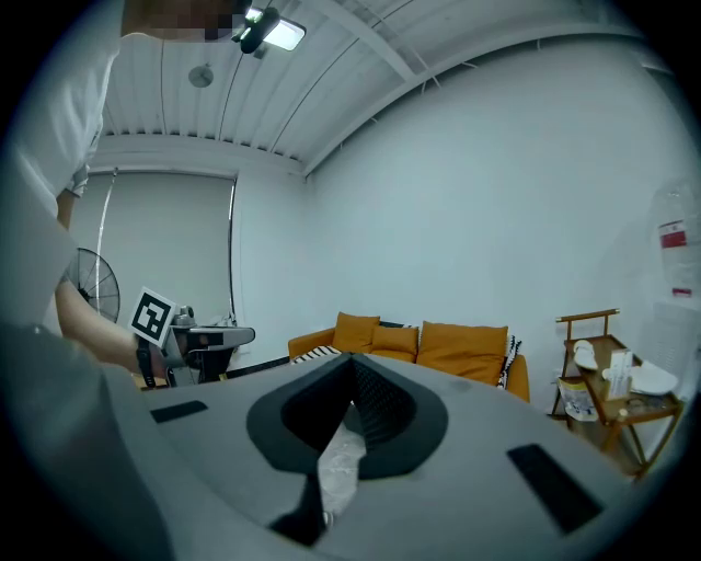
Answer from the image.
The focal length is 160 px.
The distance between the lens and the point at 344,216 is 1.86 metres.
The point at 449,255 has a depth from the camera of 1.06 metres.
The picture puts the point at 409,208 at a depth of 1.29 metres.
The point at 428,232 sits 1.17 metres from the camera.
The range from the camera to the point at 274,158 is 2.08 metres.
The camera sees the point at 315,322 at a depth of 2.23 metres.
